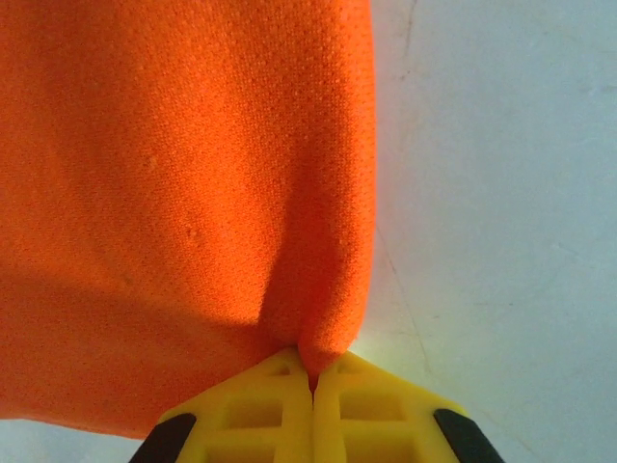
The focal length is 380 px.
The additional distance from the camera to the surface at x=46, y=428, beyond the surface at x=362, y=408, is 7.4cm.
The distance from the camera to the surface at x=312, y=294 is 8.6cm.
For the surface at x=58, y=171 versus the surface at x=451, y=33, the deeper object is the surface at x=58, y=171.
